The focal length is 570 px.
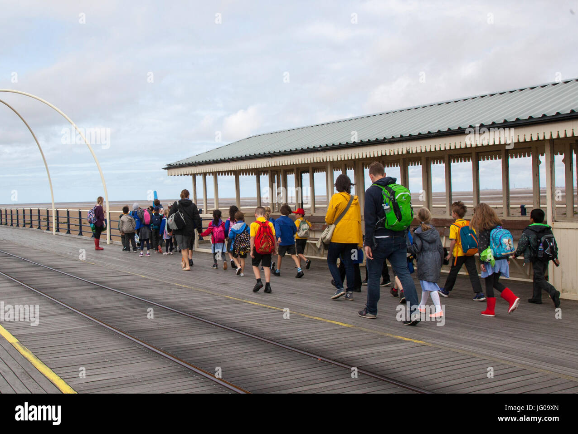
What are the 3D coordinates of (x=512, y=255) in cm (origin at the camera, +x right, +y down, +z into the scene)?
(336, 58, 853)

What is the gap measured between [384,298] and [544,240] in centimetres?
265

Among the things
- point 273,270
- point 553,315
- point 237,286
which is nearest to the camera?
point 553,315

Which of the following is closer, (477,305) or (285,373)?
(285,373)

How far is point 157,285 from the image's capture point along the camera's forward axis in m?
11.5

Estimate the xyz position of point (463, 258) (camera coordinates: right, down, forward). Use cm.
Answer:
(281, 67, 917)

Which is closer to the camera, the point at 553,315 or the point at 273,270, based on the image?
the point at 553,315

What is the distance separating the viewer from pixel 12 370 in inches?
217

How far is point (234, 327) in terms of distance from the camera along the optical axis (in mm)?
7427

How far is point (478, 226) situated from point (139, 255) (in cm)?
1213

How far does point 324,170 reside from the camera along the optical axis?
19.0 metres

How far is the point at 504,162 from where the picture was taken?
13.1 m

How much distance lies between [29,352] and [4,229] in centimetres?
3045

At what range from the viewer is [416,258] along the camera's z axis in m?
7.90

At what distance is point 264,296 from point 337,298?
1.35 meters

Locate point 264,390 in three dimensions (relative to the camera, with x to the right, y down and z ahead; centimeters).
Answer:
(-21, 149, 488)

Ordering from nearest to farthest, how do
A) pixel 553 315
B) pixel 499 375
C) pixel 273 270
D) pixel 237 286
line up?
pixel 499 375 < pixel 553 315 < pixel 237 286 < pixel 273 270

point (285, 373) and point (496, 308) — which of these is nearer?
point (285, 373)

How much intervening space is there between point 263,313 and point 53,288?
505 cm

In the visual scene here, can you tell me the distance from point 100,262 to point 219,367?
11.1 meters

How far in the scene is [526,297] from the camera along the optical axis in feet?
31.1

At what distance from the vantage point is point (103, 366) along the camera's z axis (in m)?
5.65

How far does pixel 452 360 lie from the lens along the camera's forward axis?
18.7 feet
